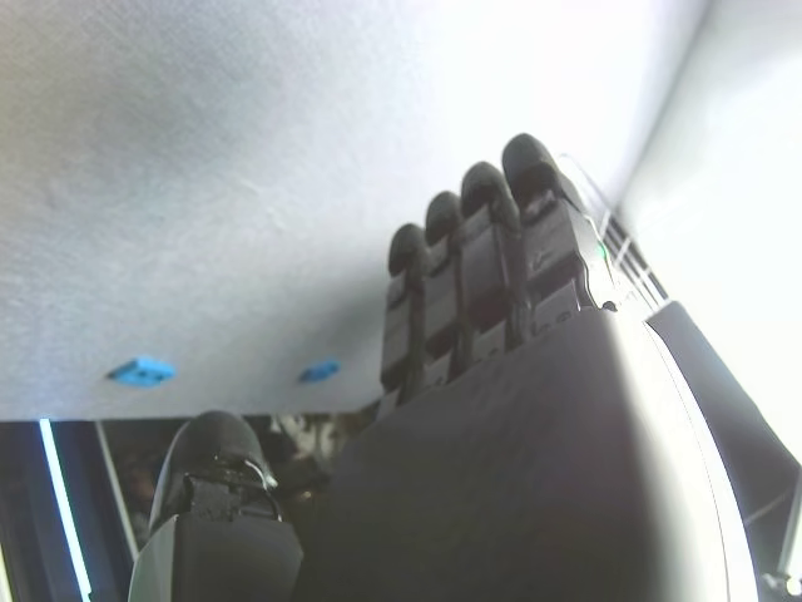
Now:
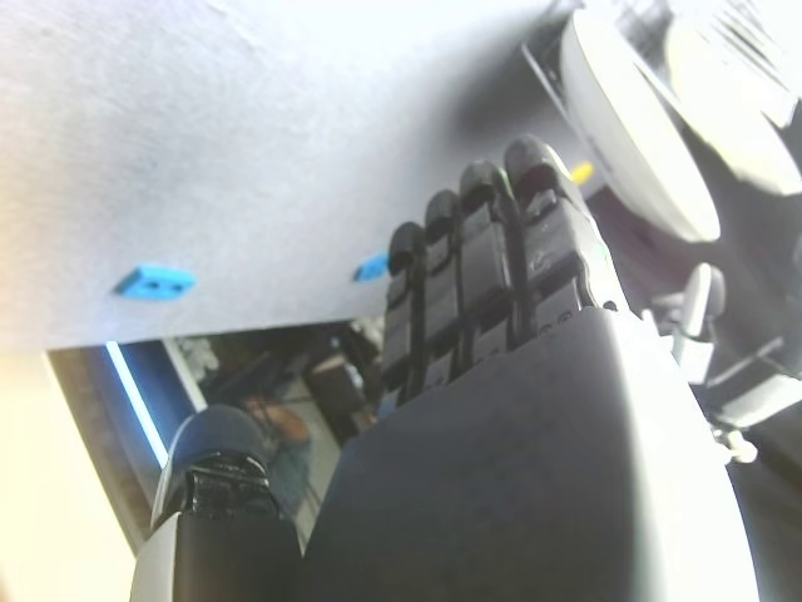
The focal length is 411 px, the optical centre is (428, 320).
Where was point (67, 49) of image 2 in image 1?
[167, 226]
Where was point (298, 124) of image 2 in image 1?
[296, 272]
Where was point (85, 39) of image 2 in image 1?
[181, 222]
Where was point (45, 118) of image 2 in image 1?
[131, 260]
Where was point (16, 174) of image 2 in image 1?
[90, 291]
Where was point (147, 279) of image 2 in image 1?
[140, 368]
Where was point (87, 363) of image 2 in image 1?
[17, 435]
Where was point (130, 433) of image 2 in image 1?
[46, 513]
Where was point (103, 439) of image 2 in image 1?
[17, 517]
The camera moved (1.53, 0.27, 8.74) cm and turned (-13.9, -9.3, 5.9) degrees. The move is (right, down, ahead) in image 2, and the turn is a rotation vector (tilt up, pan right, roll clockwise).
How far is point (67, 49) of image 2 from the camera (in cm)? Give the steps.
In image 1: (167, 226)
Lens distortion: too large to triangulate
Depth by eye ≈ 14.3 cm
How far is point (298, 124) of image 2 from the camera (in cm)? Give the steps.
In image 1: (296, 272)
Lens distortion: small
Without the rotation = (296, 272) rotated by (13.9, 9.3, -5.9) degrees = (352, 181)
Disparity in y = 181 - 124 = 57 px
Pixels from centre = 181 - 320 = -139 px
Depth = (focal length × move down - pixels from centre × move ahead) / disparity = (411 × 0.27 - (-139) × 8.74) / 57 = (110.97 - (-1214.86)) / 57 = 1325.83 / 57 = 23.3 cm
